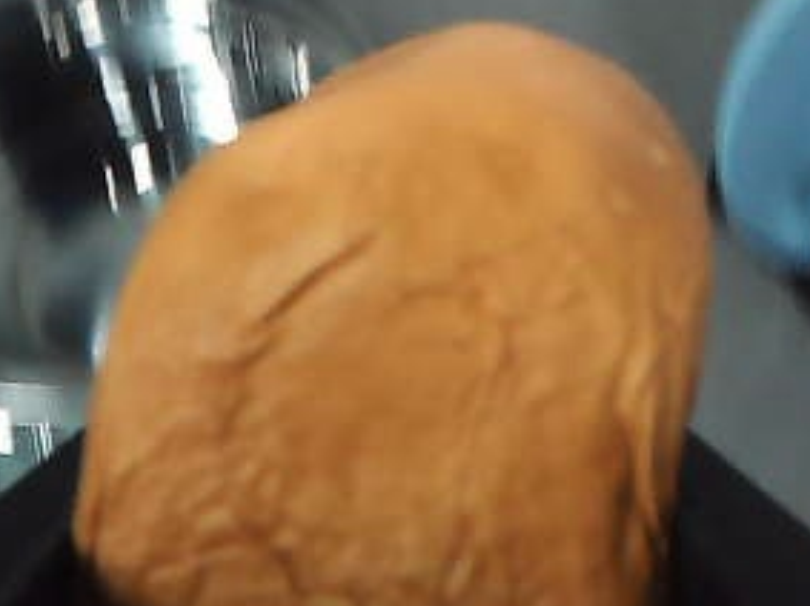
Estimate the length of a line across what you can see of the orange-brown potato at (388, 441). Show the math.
Real size ≈ 4.2 cm
Edge pixels: (91, 395), (674, 486)
Apparent size = sqrt((674 - 91)^2 + (486 - 395)^2) = 590 px
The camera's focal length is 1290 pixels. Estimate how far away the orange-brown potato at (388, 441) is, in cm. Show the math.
Depth = focal length * real size / apparent size = 1290 * 4.2 / 590 = 9.2 cm
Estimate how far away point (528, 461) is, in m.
0.09
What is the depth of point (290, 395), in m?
0.09
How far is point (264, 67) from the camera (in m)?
0.59
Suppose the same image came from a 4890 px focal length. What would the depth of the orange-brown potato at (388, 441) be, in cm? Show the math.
Depth = focal length * real size / apparent size = 4890 * 4.2 / 590 = 34.8 cm
